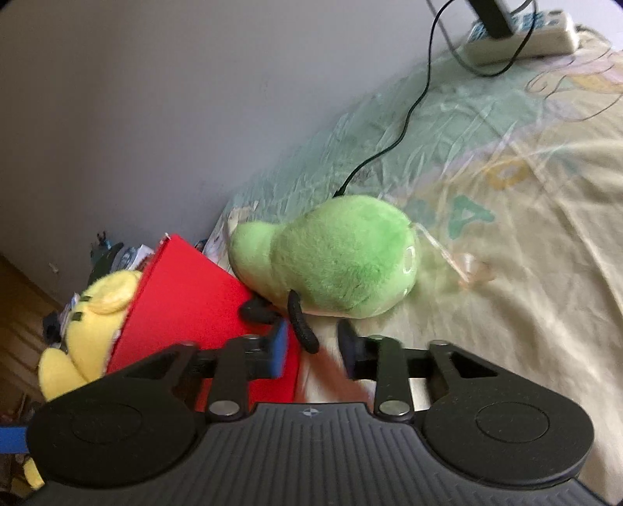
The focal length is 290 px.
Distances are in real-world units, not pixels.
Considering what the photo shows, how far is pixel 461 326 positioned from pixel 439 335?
1.4 centimetres

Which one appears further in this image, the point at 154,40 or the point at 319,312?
the point at 154,40

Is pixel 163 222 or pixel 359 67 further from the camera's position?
pixel 163 222

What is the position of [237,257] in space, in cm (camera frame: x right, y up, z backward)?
(-5.0, -0.4, -19.0)

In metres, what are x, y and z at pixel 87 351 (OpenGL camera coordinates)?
(-0.114, -0.051, -0.108)

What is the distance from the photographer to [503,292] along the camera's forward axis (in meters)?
0.13

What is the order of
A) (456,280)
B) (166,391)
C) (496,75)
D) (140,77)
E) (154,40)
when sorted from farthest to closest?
(140,77) > (154,40) > (496,75) > (456,280) > (166,391)

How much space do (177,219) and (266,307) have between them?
0.69m

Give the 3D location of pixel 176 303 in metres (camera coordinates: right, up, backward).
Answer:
(-0.077, -0.029, -0.152)

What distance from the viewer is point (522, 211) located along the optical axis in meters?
0.15

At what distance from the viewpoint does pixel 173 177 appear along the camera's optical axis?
0.65 meters

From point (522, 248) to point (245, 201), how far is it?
49.4 centimetres

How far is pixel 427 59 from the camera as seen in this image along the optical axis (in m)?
0.38

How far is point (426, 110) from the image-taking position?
0.30 m

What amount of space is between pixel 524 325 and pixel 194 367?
147 millimetres

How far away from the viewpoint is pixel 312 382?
188mm

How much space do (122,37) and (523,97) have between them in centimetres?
67.6

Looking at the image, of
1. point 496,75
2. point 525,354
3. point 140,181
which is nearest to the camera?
point 525,354

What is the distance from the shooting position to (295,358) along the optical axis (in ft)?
0.69

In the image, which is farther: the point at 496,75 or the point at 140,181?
the point at 140,181

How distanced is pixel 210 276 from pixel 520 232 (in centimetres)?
19.6

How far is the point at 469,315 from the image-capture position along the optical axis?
0.464ft

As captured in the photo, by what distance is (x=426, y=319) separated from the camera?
0.16 metres
